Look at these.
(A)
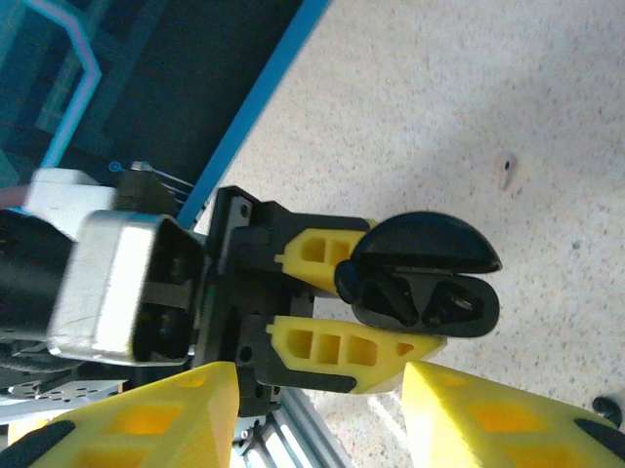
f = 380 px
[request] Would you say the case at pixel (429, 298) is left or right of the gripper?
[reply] Right
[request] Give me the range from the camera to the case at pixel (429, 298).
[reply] 13.3cm
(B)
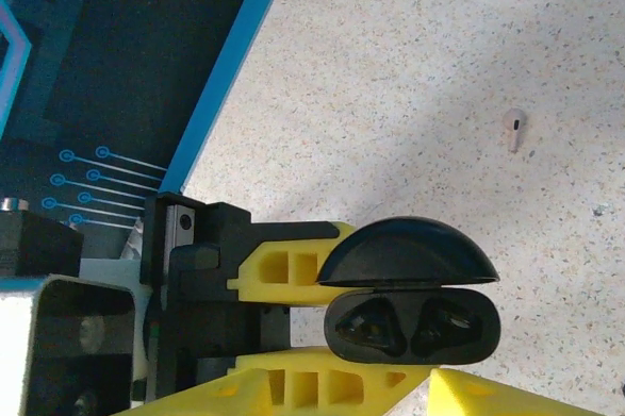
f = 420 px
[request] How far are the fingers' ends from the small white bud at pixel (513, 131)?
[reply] 28.6cm
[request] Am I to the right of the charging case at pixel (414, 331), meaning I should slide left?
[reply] No
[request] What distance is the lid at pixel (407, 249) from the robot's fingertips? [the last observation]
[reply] 3.5cm
